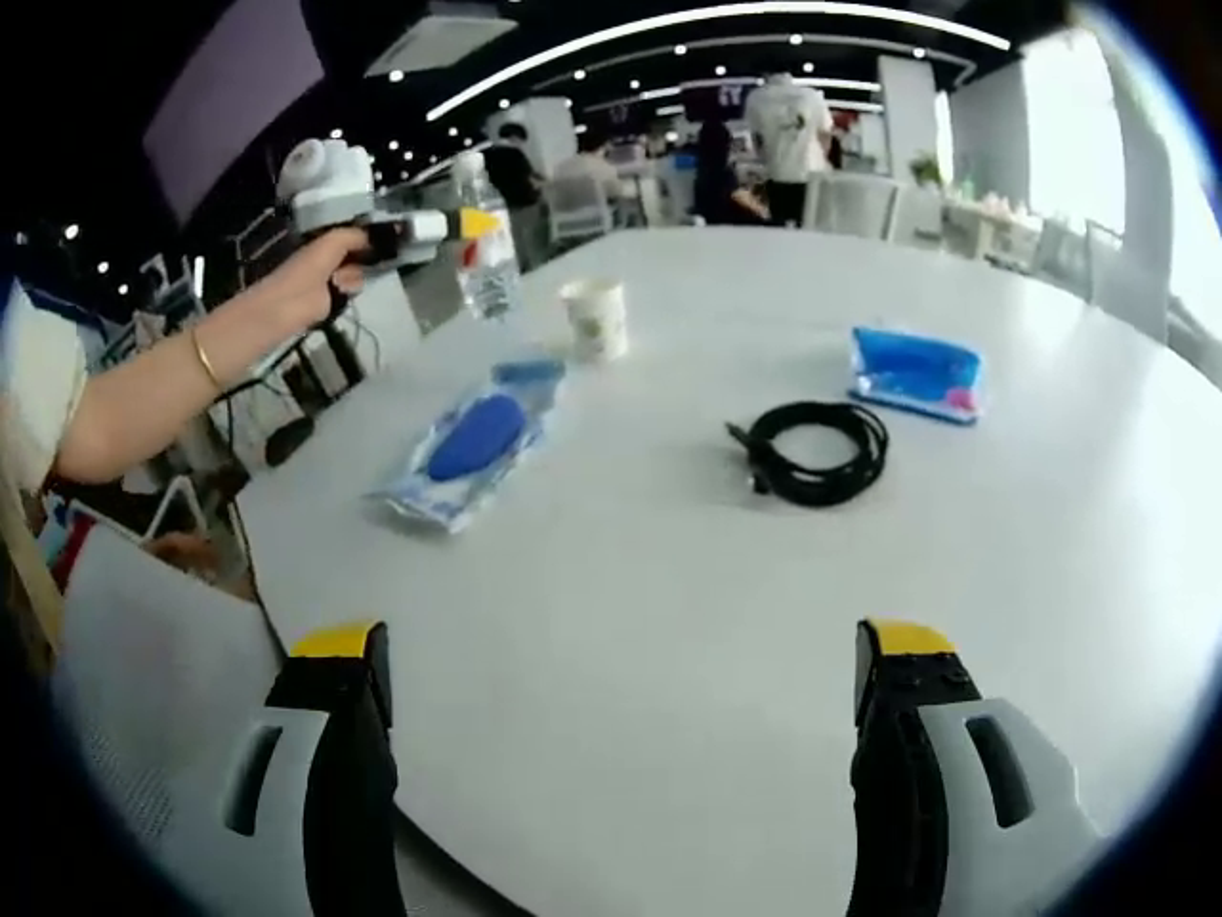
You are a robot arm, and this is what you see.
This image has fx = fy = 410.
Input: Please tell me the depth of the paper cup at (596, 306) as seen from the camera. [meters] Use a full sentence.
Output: The paper cup at (596, 306) has a depth from the camera of 0.382 meters.
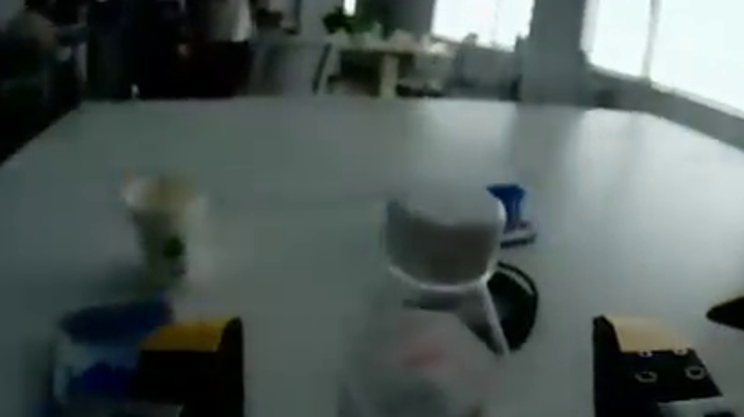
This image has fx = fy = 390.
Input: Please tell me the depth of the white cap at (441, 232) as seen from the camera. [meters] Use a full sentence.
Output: The white cap at (441, 232) has a depth from the camera of 0.089 meters.
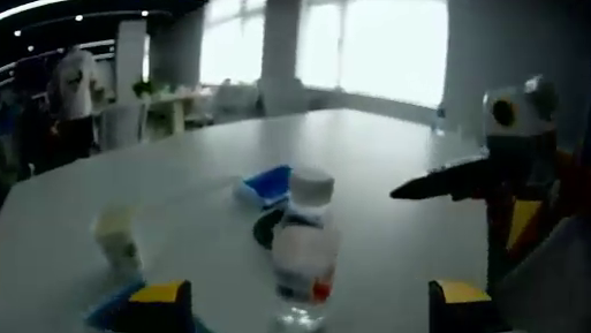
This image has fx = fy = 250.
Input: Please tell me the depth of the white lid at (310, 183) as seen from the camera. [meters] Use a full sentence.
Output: The white lid at (310, 183) has a depth from the camera of 0.166 meters.
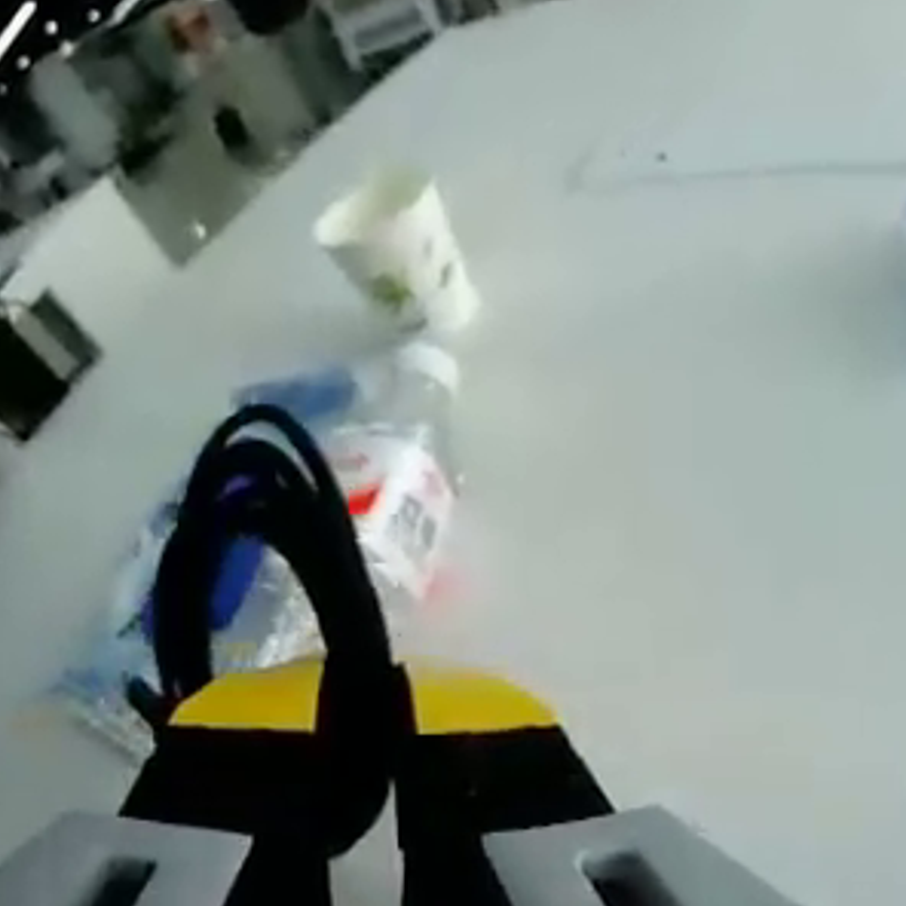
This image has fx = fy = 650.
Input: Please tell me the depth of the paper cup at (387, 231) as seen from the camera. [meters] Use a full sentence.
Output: The paper cup at (387, 231) has a depth from the camera of 0.309 meters.
